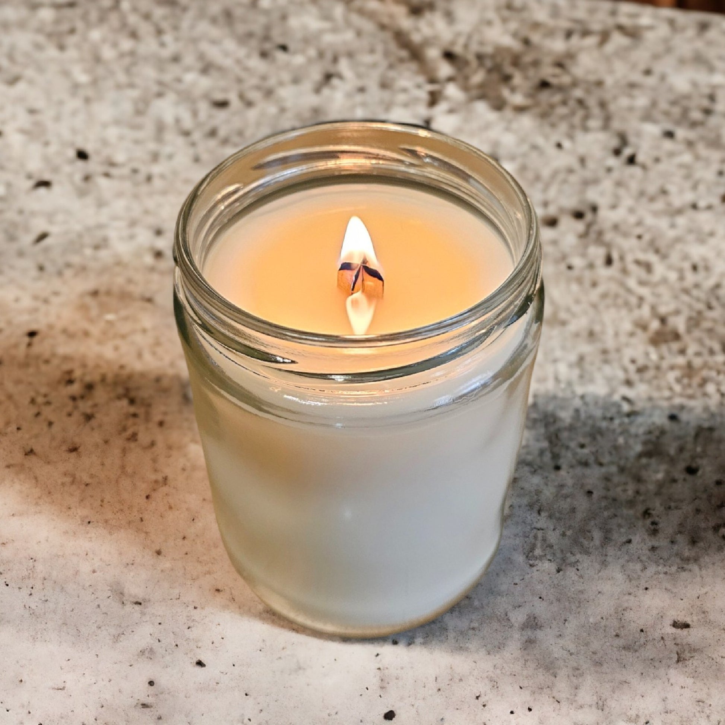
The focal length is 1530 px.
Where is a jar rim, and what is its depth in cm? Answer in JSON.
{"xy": [367, 341], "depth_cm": 31.7}
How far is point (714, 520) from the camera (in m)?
0.417
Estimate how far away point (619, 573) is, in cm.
40.3
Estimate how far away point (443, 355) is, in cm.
32.7
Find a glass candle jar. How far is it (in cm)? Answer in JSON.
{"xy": [359, 411], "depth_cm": 33.0}
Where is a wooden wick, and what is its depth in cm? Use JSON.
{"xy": [360, 278], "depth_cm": 34.7}
